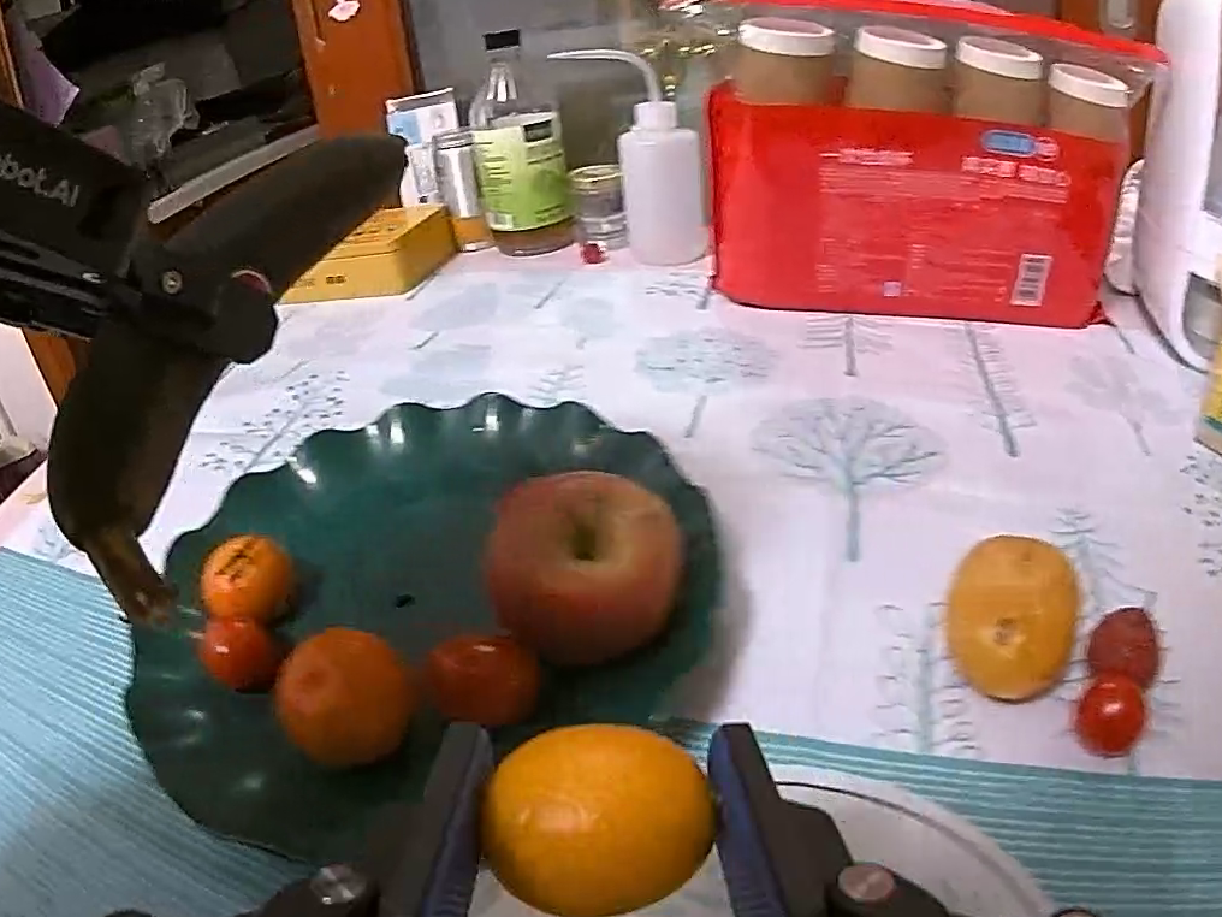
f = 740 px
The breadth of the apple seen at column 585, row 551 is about 6.3 cm.
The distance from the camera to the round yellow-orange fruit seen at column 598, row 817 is 9.9 cm.
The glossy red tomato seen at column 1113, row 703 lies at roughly 19.7 cm from the camera.
